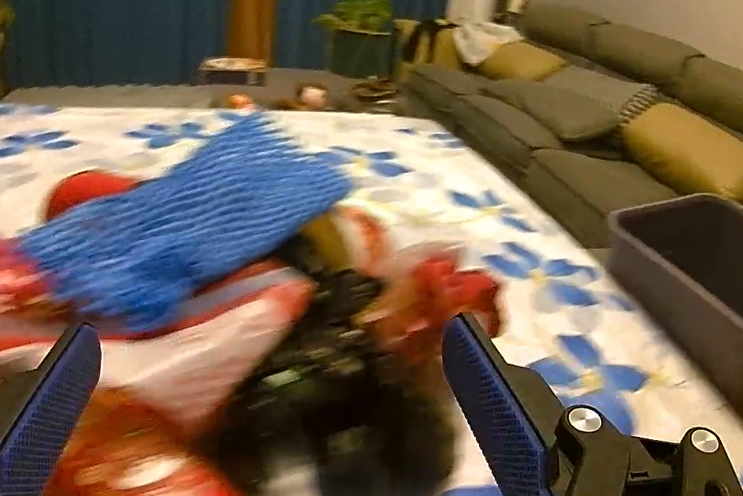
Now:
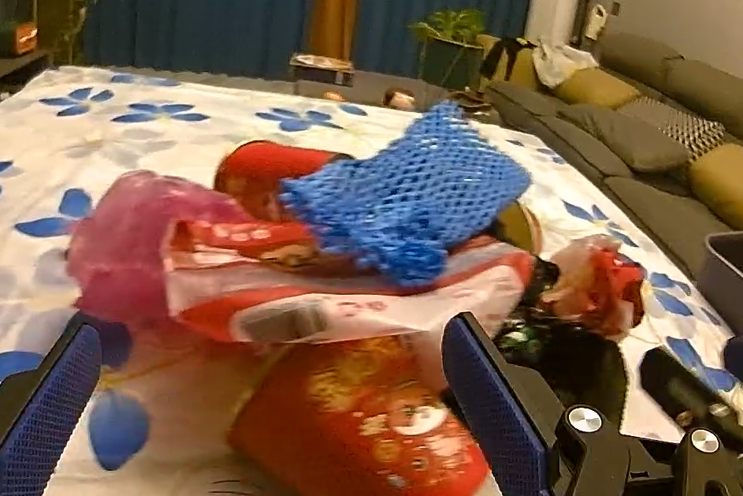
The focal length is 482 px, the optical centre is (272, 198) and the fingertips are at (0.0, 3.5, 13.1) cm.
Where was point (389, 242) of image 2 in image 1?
[124, 284]
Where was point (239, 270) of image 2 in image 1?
out of view
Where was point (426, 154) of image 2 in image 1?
[215, 175]
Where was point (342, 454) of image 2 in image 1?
out of view
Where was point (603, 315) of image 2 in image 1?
[434, 333]
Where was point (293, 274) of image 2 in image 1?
[39, 321]
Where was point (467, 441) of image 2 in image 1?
[207, 492]
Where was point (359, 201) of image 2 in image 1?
[112, 240]
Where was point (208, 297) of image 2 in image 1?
out of view
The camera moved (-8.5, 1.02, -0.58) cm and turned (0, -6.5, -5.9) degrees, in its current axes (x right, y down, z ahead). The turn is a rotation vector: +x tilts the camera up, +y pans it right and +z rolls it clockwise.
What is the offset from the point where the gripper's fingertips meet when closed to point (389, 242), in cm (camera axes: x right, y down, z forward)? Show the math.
In image 1: (124, 284)
Lens distortion: small
With the camera's turn undone = (124, 284) rotated by (0, 6.5, 5.9) degrees = (174, 269)
Parallax in x = 174 − 389 = -215 px
Pixels from centre = 174 − 272 = -98 px
Depth = (focal length × move right − pixels from centre × move ahead) ÷ parallax = (482 × (-8.5) − (-98) × (-0.58)) ÷ (-215) = (-4097 − 56.84) ÷ (-215) = -4153.84 ÷ (-215) = 19.3 cm
Right of the camera = (x − centre x) × depth ÷ focal length = (389 − 272) × 19.3 ÷ 482 = 4.7 cm
Down from the camera = (y − centre y) × depth ÷ focal length = (242 − 198) × 19.3 ÷ 482 = 1.8 cm
Offset = (right, down, depth) − fingertips = (4.7, 1.8, 19.3) − (0.0, 3.5, 13.1) = (4.7, -1.7, 6.2) cm
Between the fingers? no
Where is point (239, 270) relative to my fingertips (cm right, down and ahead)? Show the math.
In image 1: out of view, so can't triangulate
Depth by eye ≈ 17.8 cm
Right of the camera = (x − centre x) × depth ÷ focal length = (239 − 272) × 17.8 ÷ 482 = -1.2 cm
Down from the camera = (y − centre y) × depth ÷ focal length = (270 − 198) × 17.8 ÷ 482 = 2.7 cm
Offset = (right, down, depth) − fingertips = (-1.2, 2.7, 17.8) − (0.0, 3.5, 13.1) = (-1.2, -0.8, 4.7) cm
Between the fingers? no
